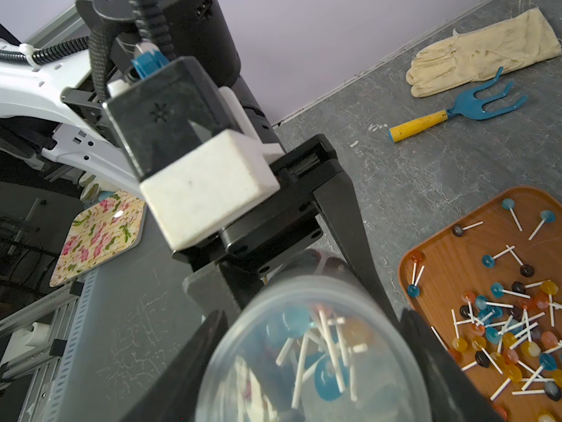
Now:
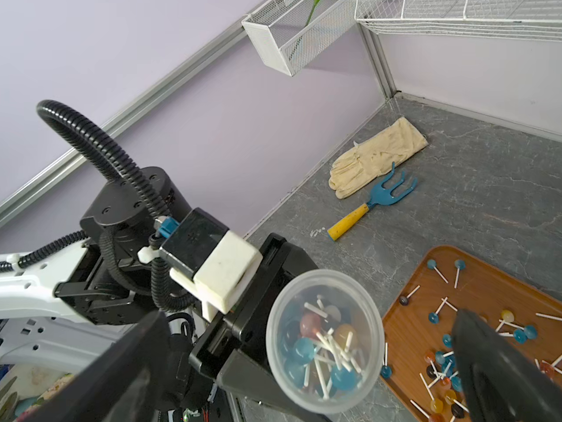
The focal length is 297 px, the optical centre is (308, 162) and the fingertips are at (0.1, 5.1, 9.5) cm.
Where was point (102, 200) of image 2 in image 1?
out of view
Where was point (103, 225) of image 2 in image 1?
[102, 16]
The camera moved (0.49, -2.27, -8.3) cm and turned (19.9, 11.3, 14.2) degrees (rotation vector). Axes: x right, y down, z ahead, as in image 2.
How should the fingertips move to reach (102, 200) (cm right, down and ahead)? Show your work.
Match in image 1: out of view, so can't triangulate
Depth ~ 23.4 cm
Right of the camera ~ -16.3 cm
Down from the camera ~ 2.8 cm
Offset = (right, down, depth) - fingertips = (-16.3, 2.8, 23.4) - (0.1, 5.1, 9.5) = (-16.4, -2.3, 13.9) cm
Would closing now pinch that exact spot? no
